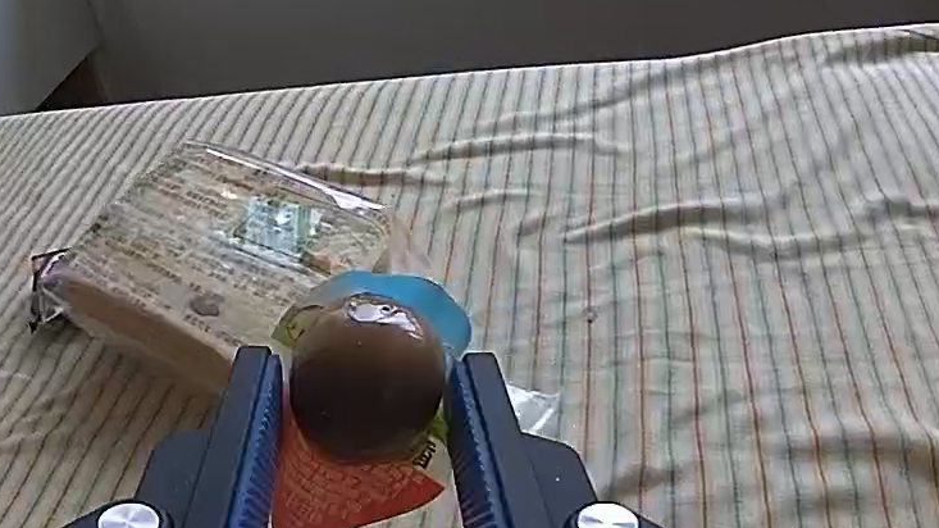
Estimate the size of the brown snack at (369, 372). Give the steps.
Actual size ~ 2.5 cm
Edge pixels: (328, 455), (403, 305)
Apparent size = sqrt((403 - 328)**2 + (455 - 305)**2) = 168 px
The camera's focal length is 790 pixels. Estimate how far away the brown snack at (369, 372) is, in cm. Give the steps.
Depth = focal length * actual size / apparent size = 790 * 2.5 / 168 = 11.8 cm
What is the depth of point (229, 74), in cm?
93.3
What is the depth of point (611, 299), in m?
0.268
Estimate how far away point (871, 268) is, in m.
0.247
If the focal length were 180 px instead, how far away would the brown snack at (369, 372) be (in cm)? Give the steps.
Depth = focal length * actual size / apparent size = 180 * 2.5 / 168 = 2.7 cm
